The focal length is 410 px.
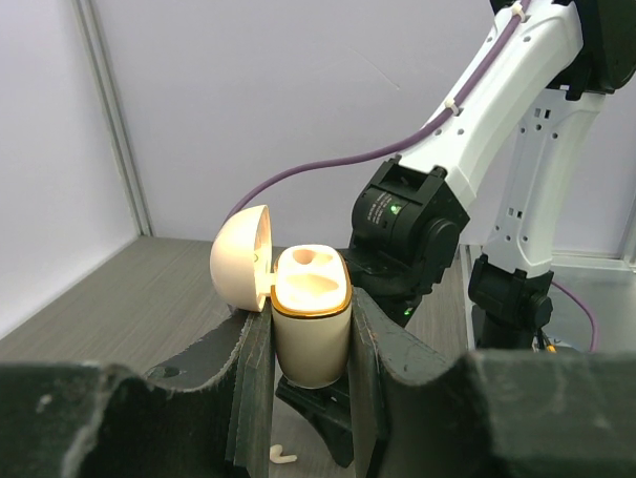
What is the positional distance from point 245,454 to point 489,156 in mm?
319

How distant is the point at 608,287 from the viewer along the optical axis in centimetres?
67.5

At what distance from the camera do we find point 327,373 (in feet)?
0.376

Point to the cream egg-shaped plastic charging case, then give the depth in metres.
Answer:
(312, 341), 0.109 metres

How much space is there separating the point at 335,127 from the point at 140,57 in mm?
413

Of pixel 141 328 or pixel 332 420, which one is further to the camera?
pixel 141 328

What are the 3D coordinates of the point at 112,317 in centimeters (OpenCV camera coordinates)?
(-33.7, 12.9, 67.4)

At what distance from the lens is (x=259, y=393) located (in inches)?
3.55

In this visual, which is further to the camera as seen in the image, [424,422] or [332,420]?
[332,420]

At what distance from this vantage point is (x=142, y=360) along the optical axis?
58.0 cm

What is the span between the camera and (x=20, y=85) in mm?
686

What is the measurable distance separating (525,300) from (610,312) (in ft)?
0.888

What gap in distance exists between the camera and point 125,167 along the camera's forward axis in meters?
0.914

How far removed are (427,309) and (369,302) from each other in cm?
55.8

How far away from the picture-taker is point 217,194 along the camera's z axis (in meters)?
0.899

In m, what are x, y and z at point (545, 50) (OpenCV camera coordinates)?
(0.182, -0.150, 0.326)

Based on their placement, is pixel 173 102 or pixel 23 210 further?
pixel 173 102

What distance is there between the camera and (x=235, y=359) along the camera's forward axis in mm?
80
